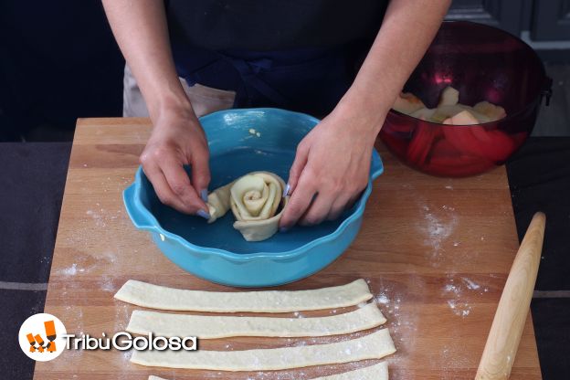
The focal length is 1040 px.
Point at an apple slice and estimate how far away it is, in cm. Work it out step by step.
Position in the image: (407, 103)
Edges: (394, 103), (425, 105)
Size in pixels = √((425 − 394)² + (105 − 103)²) = 31 px
Real size ≈ 4.2 cm
Depth = focal length × real size / size in pixels = 1040 × 4.2 / 31 = 140.9 cm
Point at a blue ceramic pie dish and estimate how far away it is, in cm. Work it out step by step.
Position in the image: (220, 237)
Edges: (136, 226), (381, 173)
Size in pixels = √((381 − 136)² + (226 − 173)²) = 251 px
Real size ≈ 31.7 cm
Depth = focal length × real size / size in pixels = 1040 × 31.7 / 251 = 131.3 cm
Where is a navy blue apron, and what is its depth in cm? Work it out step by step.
Position in the image: (275, 76)
Edges: (176, 68), (352, 79)
Size in pixels = √((352 − 176)² + (79 − 68)²) = 176 px
Real size ≈ 24.9 cm
Depth = focal length × real size / size in pixels = 1040 × 24.9 / 176 = 147.1 cm
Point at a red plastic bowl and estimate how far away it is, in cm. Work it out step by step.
Position in the image: (475, 83)
Edges: (413, 167), (521, 41)
Size in pixels = √((521 − 413)² + (167 − 41)²) = 166 px
Real size ≈ 22.7 cm
Depth = focal length × real size / size in pixels = 1040 × 22.7 / 166 = 142.2 cm
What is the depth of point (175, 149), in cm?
126.2
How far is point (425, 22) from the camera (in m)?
1.307
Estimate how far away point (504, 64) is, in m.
1.438
